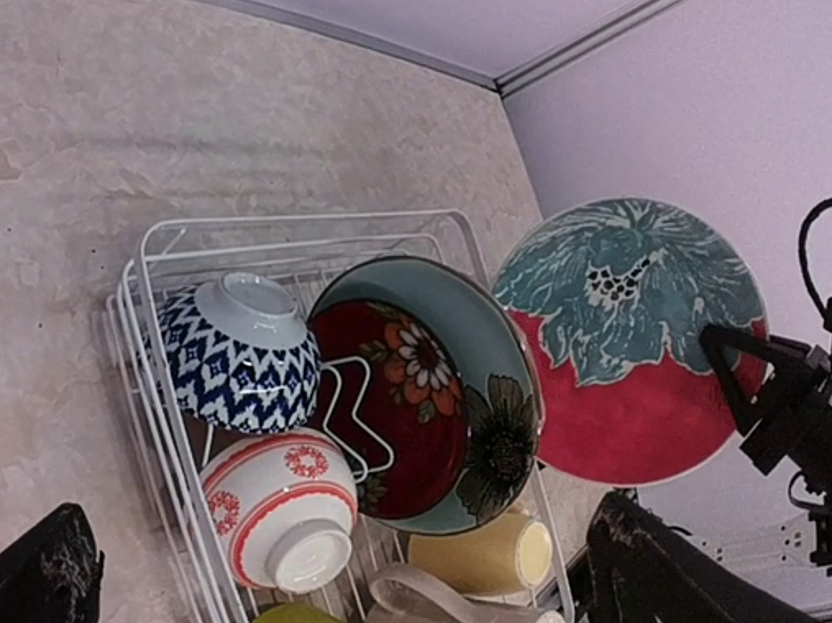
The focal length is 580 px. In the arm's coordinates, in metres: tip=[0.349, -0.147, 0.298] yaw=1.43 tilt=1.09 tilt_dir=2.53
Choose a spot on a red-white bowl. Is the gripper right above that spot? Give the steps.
Red-white bowl: at (278, 491)
Going straight down, the gripper lands at: (21, 502)
Offset right in the picture: about 0.113 m
Offset up in the picture: about 0.017 m
Picture right, in the arm's axes = (cos(yaw), sin(yaw)) = (cos(1.43), sin(1.43)) = (0.140, 0.990)
Picture up, in the arm's axes = (-sin(yaw), cos(yaw)) = (-0.990, 0.140)
Move = offset right * picture right + offset up * picture up = 0.113 * (0.140, 0.990) + 0.017 * (-0.990, 0.140) = (-0.001, 0.114) m
Target = tip + move = (0.349, -0.147) + (-0.001, 0.114) = (0.348, -0.033) m
Length of the move = sqrt((-0.001)^2 + 0.114^2) = 0.114 m
Lined up (within 0.02 m)? 0.114 >= 0.02, so no
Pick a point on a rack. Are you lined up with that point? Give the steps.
Rack: at (271, 241)
Going straight down, the gripper lands at: (21, 502)
Offset right in the picture: about 0.176 m
Offset up in the picture: about 0.228 m
Picture right, in the arm's axes = (cos(yaw), sin(yaw)) = (cos(1.43), sin(1.43)) = (0.140, 0.990)
Picture up, in the arm's axes = (-sin(yaw), cos(yaw)) = (-0.990, 0.140)
Move = offset right * picture right + offset up * picture up = 0.176 * (0.140, 0.990) + 0.228 * (-0.990, 0.140) = (-0.201, 0.206) m
Target = tip + move = (0.349, -0.147) + (-0.201, 0.206) = (0.148, 0.059) m
Length of the move = sqrt((-0.201)^2 + 0.206^2) = 0.288 m
Lined up (within 0.02 m)? 0.288 >= 0.02, so no
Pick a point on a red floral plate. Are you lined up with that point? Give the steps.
Red floral plate: at (414, 405)
Going straight down, the gripper lands at: (21, 502)
Offset right in the picture: about 0.215 m
Offset up in the picture: about 0.075 m
Picture right, in the arm's axes = (cos(yaw), sin(yaw)) = (cos(1.43), sin(1.43)) = (0.140, 0.990)
Picture up, in the arm's axes = (-sin(yaw), cos(yaw)) = (-0.990, 0.140)
Move = offset right * picture right + offset up * picture up = 0.215 * (0.140, 0.990) + 0.075 * (-0.990, 0.140) = (-0.044, 0.223) m
Target = tip + move = (0.349, -0.147) + (-0.044, 0.223) = (0.305, 0.076) m
Length of the move = sqrt((-0.044)^2 + 0.223^2) = 0.227 m
Lined up (within 0.02 m)? 0.227 >= 0.02, so no
